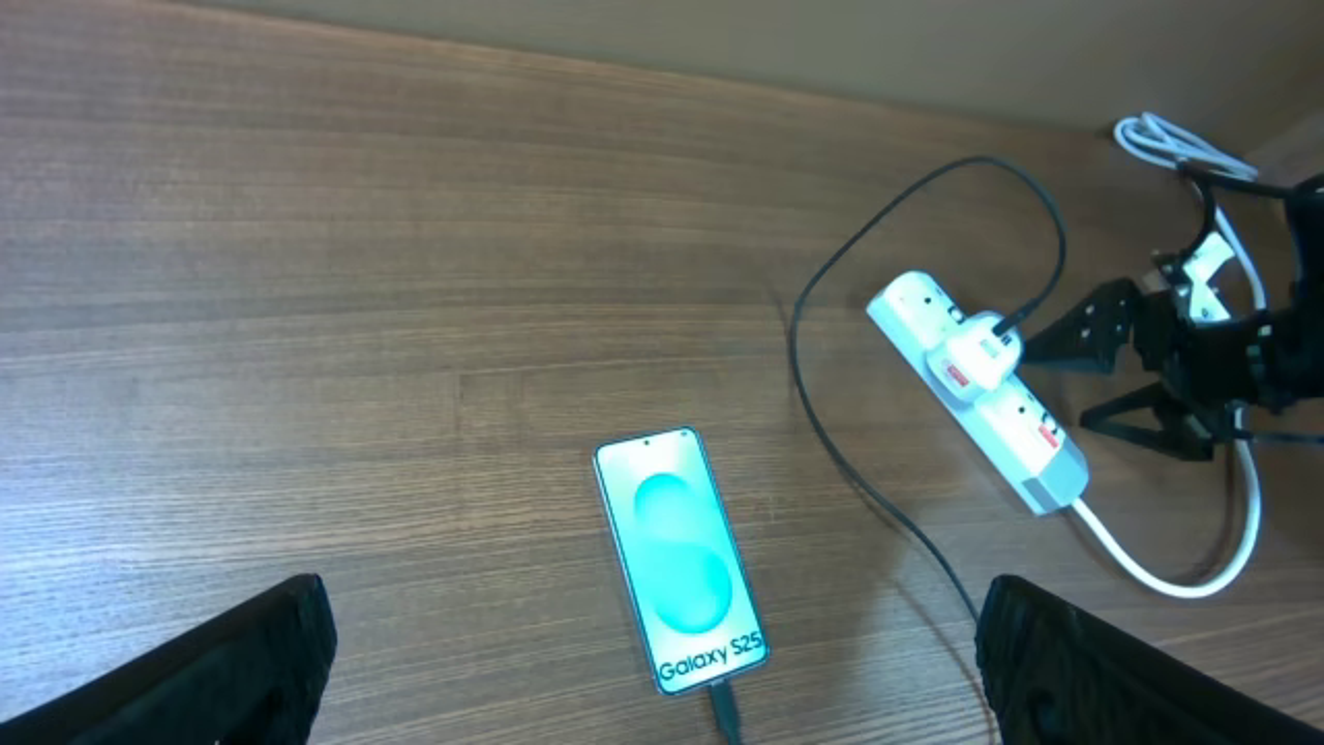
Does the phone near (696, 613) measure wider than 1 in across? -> Yep
